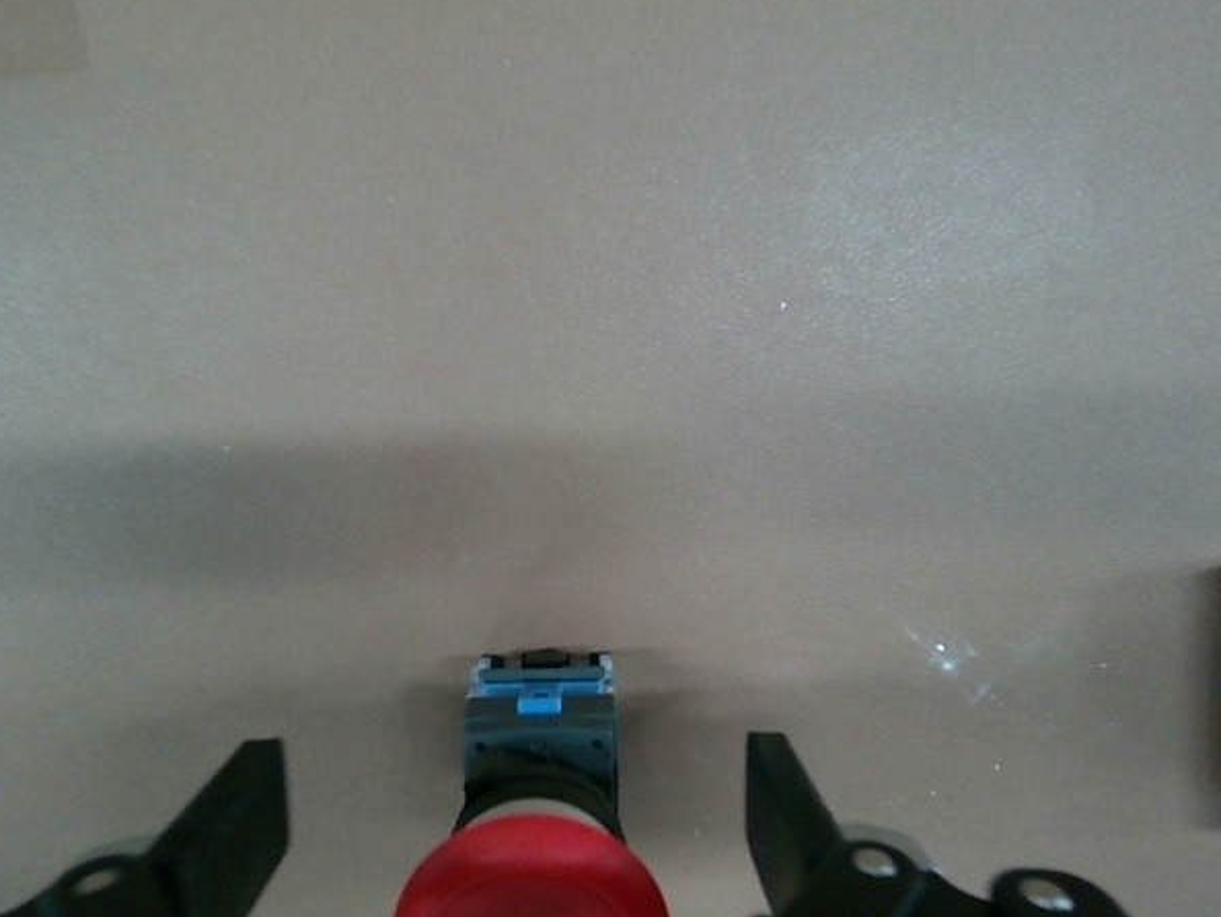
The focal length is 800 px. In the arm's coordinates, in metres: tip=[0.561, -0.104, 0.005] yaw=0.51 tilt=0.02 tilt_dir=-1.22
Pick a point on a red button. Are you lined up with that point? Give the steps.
Red button: pixel (531, 866)
Going straight down, the gripper lands at: (524, 722)
Error right in the image: about 0.006 m
Error up in the image: about 0.013 m, after correcting for the viewing angle (in raw pixels, the point is below the landing spot)
Image right, in the arm's axes = (cos(yaw), sin(yaw)) = (cos(0.51), sin(0.51)) = (0.873, 0.488)
Image up, in the arm's axes = (-sin(yaw), cos(yaw)) = (-0.488, 0.873)
Move = error right * image right + error up * image up = 0.006 * (0.873, 0.488) + 0.013 * (-0.488, 0.873) = (-0.001, 0.014) m
Goal = tip + move = (0.561, -0.104) + (-0.001, 0.014) = (0.560, -0.090) m
Length of the move = sqrt((-0.001)^2 + 0.014^2) = 0.014 m
Lined up (within 0.02 m)? 0.014 < 0.02, so yes
